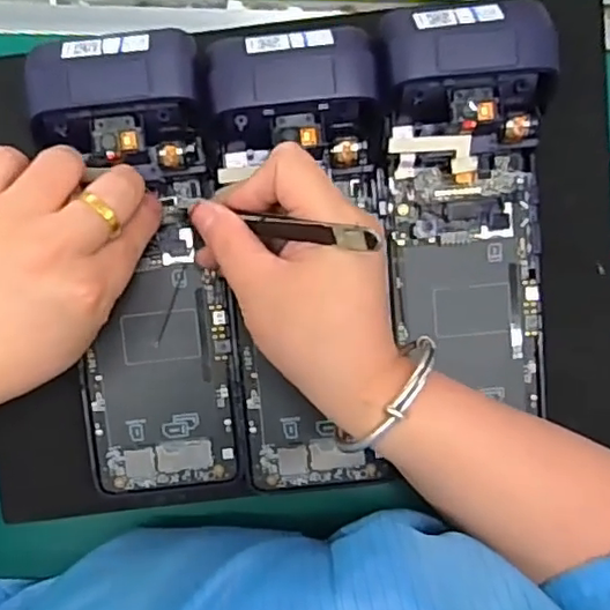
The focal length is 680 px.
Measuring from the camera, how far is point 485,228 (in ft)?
1.201

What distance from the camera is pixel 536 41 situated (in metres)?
0.335

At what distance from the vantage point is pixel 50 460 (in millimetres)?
347

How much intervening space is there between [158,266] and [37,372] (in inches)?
3.70

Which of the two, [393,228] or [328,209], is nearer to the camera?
[328,209]

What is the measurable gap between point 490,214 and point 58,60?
22.4cm

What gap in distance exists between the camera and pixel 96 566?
0.968 ft

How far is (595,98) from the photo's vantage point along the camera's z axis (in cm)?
39.3

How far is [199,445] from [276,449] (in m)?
0.041

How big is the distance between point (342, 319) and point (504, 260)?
0.125 meters

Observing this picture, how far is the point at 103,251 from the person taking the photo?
287mm

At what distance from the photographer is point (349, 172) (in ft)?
1.160

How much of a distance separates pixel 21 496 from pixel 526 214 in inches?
12.10

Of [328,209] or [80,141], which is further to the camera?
[80,141]

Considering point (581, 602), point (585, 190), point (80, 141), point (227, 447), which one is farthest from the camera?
point (585, 190)

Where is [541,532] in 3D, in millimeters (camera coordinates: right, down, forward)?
(99, 97, 285)

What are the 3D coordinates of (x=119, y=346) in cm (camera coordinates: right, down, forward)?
(-9.8, 2.3, 34.9)

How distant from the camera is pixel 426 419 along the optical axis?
0.296 m

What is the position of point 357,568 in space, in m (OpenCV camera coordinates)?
(0.020, 0.105, 0.259)

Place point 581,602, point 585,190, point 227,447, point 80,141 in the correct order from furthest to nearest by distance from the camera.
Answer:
1. point 585,190
2. point 227,447
3. point 80,141
4. point 581,602

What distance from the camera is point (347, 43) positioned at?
329 mm

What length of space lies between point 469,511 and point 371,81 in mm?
200

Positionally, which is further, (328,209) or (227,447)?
(227,447)
